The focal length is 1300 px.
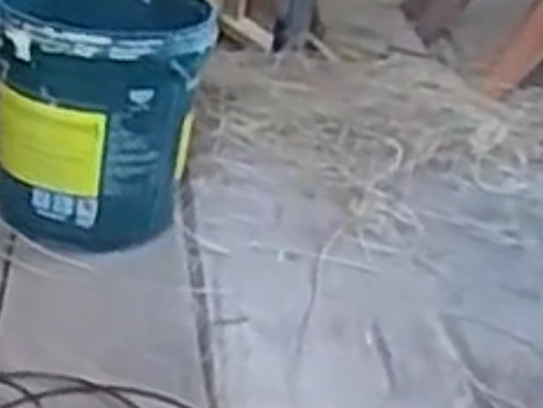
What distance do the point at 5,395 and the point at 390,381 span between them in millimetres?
465

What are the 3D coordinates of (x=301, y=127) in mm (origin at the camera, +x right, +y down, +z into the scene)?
(50, -130, 2225)

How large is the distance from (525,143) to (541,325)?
63.3 centimetres

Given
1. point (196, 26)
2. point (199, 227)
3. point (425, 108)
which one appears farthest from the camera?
point (425, 108)

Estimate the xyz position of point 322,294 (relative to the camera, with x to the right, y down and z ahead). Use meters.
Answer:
(0.067, 0.121, 1.745)

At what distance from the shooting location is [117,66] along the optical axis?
164.3cm

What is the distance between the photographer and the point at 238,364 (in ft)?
5.199

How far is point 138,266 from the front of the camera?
5.791 ft

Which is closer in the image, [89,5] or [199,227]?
[89,5]

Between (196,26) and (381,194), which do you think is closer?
(196,26)

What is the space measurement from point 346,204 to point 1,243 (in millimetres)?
532

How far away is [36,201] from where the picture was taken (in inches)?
70.31

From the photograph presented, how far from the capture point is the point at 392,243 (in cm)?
193.0

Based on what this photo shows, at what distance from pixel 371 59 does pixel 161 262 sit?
0.938 m

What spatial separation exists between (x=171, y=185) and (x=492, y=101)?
830 mm

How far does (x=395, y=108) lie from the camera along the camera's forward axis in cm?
238.0

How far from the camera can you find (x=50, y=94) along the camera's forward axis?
168.8 cm

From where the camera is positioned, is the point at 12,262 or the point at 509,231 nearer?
the point at 12,262

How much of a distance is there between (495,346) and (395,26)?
4.476ft

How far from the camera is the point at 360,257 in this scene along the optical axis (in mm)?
1877

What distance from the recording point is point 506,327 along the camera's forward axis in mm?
1755

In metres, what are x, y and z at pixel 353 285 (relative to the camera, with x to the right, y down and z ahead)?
(0.111, 0.112, 1.818)

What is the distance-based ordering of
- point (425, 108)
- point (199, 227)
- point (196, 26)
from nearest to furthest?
point (196, 26), point (199, 227), point (425, 108)
